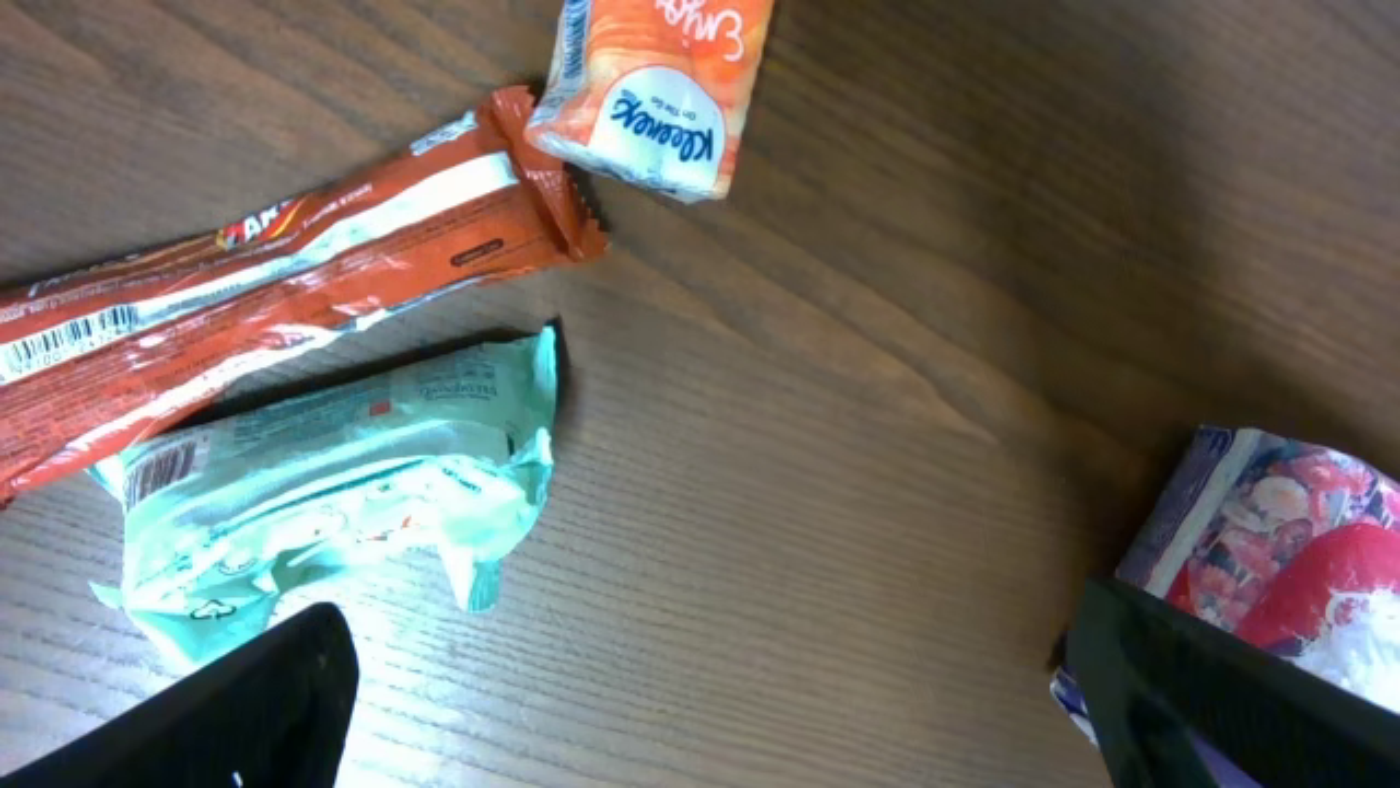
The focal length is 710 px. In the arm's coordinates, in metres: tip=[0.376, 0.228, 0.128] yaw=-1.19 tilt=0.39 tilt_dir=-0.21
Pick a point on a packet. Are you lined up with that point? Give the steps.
Packet: pixel (390, 462)
Where the gripper would land: (600, 457)
Offset right in the image ≈ -0.053 m
Offset up in the image ≈ 0.009 m
Image right, in the arm's axes = (cos(yaw), sin(yaw)) = (cos(-1.19), sin(-1.19)) = (0.372, -0.928)
Image up, in the arm's axes = (-sin(yaw), cos(yaw)) = (0.928, 0.372)
Move = offset right * image right + offset up * image up = -0.053 * (0.372, -0.928) + 0.009 * (0.928, 0.372) = (-0.011, 0.053) m
Goal = tip + move = (0.376, 0.228) + (-0.011, 0.053) = (0.365, 0.281) m
Length of the move = sqrt((-0.011)^2 + 0.053^2) = 0.054 m
Lined up (within 0.02 m)? 0.054 >= 0.02, so no
